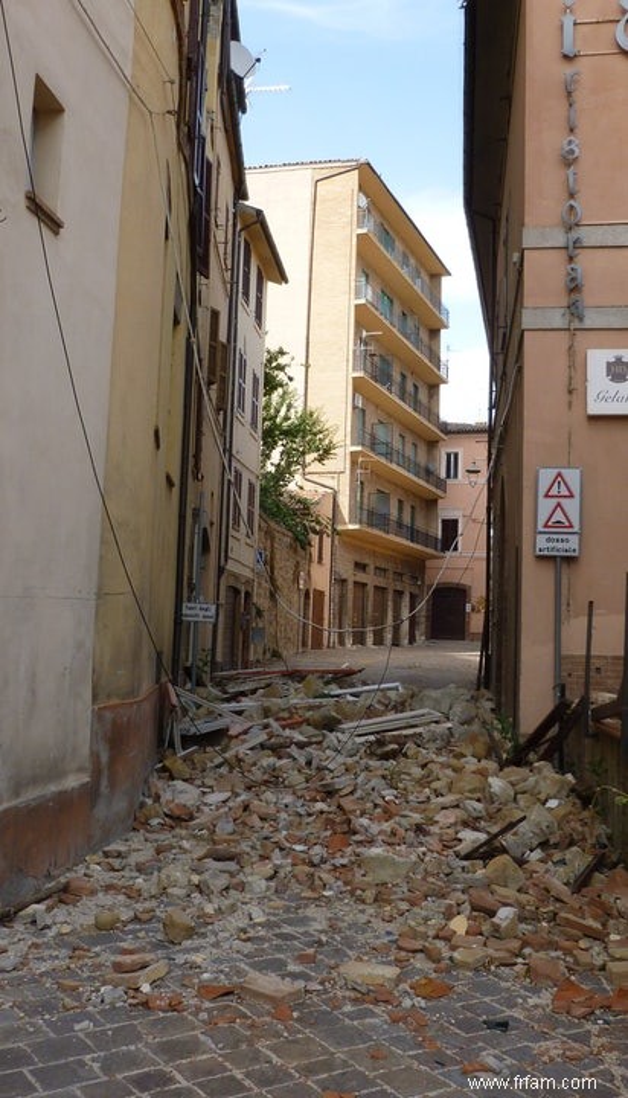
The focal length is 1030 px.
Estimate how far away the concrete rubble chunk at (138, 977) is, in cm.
461.3
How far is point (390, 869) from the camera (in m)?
6.578
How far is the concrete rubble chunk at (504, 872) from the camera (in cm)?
629.3
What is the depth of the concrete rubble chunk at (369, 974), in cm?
478.1
